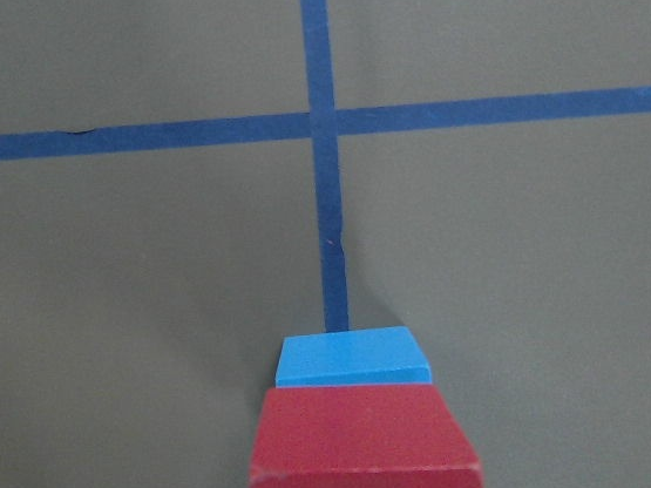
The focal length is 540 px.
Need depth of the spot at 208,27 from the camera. About 20.7 centimeters
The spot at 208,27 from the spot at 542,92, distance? About 13.2 centimeters
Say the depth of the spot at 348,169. About 21.5 centimeters
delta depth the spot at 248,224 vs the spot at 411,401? About 7.0 centimeters
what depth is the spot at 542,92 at About 21.1 centimeters
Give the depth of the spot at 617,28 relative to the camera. About 20.8 centimeters
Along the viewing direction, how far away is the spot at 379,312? About 22.2 centimeters
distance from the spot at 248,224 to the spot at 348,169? About 4.6 centimeters
